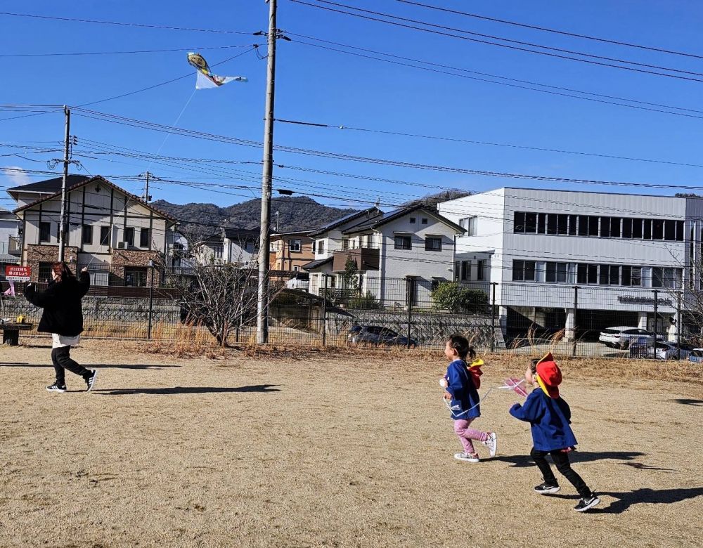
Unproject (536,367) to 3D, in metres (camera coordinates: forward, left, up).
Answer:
(5.20, -1.50, -0.76)

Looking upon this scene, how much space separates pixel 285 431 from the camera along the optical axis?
269 inches

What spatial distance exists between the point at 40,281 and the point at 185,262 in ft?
81.9

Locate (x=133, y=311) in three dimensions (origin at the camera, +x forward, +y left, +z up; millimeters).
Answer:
(21109, 7185, -1242)

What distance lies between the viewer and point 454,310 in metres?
24.0

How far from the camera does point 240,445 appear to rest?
609cm

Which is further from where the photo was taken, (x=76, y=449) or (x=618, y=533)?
(x=76, y=449)

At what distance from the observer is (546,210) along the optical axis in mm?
42500

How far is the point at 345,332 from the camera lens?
61.0ft

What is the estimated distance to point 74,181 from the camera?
50812 millimetres

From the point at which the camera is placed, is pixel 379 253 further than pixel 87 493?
Yes

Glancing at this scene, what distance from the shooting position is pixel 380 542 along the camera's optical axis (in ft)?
12.8

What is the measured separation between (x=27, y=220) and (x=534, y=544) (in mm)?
42485

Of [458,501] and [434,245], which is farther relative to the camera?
[434,245]

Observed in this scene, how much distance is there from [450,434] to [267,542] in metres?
3.83

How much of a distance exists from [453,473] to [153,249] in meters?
39.0

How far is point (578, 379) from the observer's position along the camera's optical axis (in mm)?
13523

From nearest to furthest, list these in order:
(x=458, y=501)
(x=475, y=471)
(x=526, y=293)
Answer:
1. (x=458, y=501)
2. (x=475, y=471)
3. (x=526, y=293)

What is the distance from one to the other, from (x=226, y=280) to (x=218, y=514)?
38.0 ft

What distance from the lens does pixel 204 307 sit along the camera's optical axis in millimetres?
15656

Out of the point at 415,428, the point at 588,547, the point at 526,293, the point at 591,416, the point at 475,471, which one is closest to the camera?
the point at 588,547

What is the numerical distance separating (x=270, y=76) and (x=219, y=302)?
24.6 ft

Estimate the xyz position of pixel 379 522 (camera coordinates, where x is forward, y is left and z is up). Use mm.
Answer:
(4254, -185, -1654)
